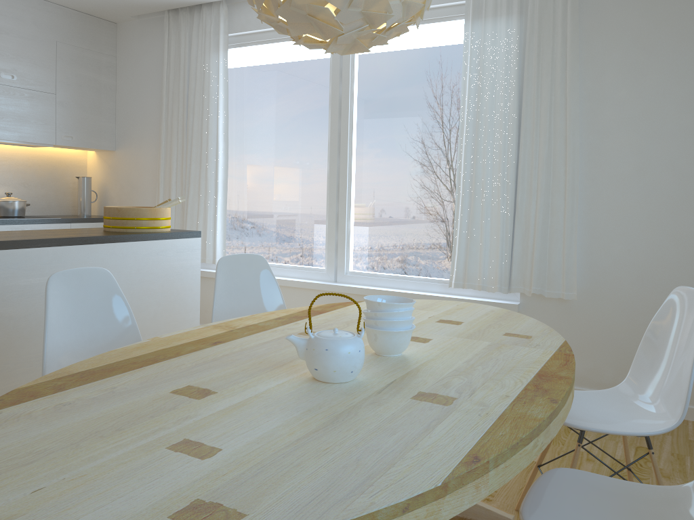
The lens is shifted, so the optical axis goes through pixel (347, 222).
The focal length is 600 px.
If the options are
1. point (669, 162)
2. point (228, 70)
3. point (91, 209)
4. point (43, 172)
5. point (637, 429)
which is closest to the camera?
point (637, 429)

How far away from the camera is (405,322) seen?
1.67 metres

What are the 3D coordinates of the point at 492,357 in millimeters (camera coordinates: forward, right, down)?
(1719, 417, 387)

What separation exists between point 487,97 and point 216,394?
289cm

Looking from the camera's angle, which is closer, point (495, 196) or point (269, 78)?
point (495, 196)

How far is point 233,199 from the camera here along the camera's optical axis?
4.94m

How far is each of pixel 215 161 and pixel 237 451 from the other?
4021mm

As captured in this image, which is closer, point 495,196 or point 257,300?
point 257,300

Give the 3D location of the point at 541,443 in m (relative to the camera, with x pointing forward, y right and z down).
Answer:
(1.23, 0.40, 0.45)

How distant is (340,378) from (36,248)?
6.27ft

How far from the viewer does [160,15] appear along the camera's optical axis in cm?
517

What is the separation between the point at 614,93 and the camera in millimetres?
3450

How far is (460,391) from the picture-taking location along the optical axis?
1.40m

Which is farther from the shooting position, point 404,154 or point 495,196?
point 404,154

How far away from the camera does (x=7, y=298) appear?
2604 mm

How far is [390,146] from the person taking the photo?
4.25m

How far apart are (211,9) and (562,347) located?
13.3 feet

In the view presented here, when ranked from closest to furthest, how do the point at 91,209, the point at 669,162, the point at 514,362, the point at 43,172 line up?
the point at 514,362, the point at 669,162, the point at 43,172, the point at 91,209

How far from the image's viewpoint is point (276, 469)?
98cm

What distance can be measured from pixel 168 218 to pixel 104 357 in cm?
200

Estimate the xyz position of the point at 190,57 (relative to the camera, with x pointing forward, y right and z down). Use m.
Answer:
(4.90, -1.28, -1.34)

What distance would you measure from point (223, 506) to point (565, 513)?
90 centimetres

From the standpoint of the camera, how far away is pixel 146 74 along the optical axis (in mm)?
5274
